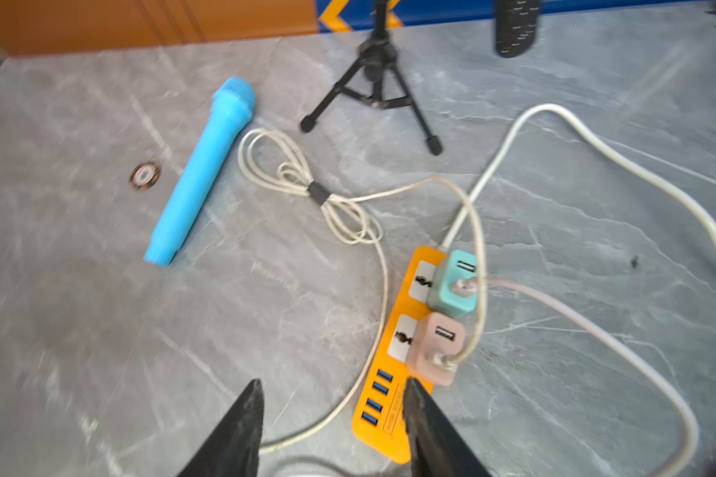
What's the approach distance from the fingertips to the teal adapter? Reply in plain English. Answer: 0.092 m forward.
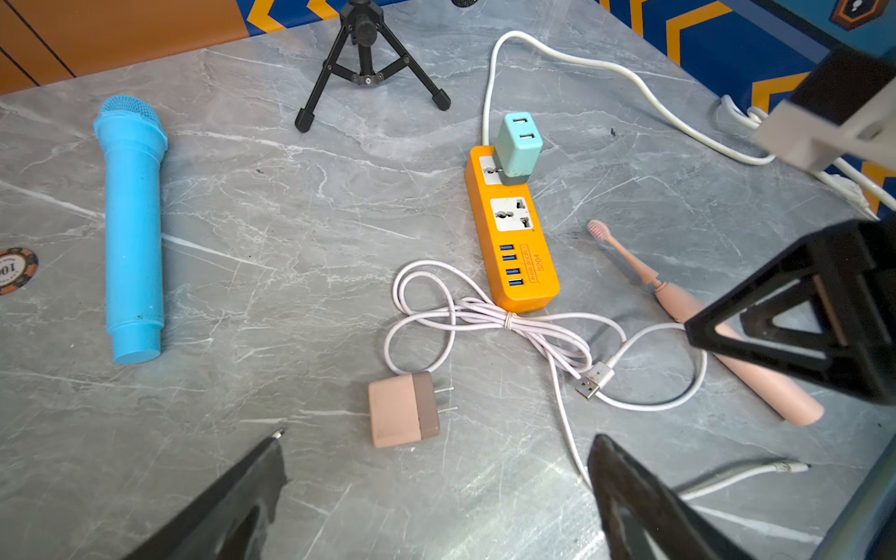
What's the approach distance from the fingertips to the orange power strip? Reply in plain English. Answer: 0.164 m forward.
